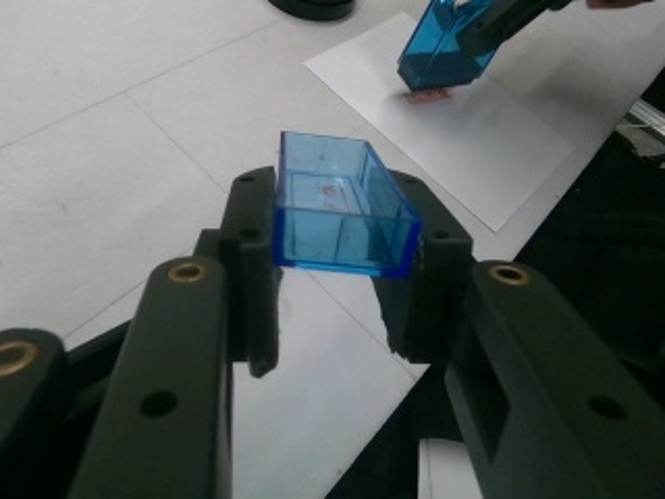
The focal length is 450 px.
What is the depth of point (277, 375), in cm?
17.7
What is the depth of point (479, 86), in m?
0.295
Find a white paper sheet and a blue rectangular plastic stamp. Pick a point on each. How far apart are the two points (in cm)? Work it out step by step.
White paper sheet: at (481, 144), depth ≈ 26.8 cm
Blue rectangular plastic stamp: at (346, 217), depth ≈ 8.9 cm
Gap across the image ≈ 11.7 cm
Depth gap = 26.8 − 8.9 = 17.9 cm
Distance = √(gap across the image² + depth gap²) = √(11.7² + 17.9²) = 21.4 cm
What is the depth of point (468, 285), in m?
0.080
